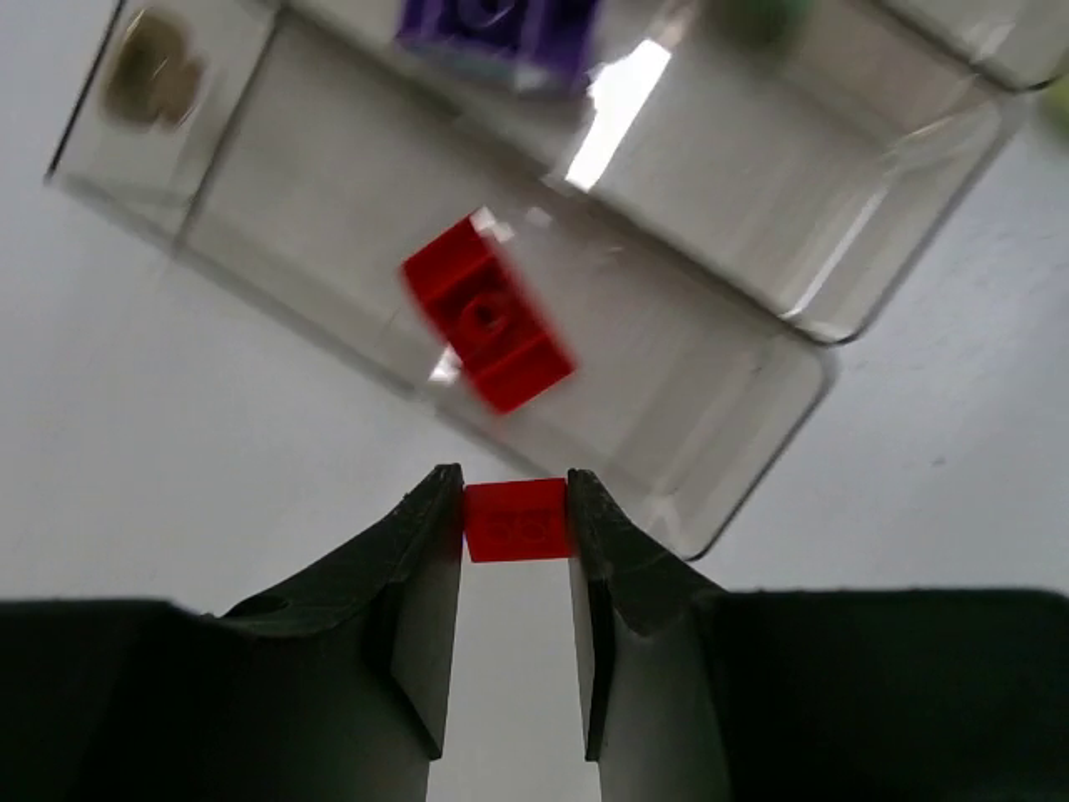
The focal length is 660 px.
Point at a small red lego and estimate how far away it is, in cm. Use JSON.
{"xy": [520, 522], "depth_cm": 14.0}
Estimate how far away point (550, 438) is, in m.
0.26
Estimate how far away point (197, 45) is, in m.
0.21
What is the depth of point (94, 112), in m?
0.20
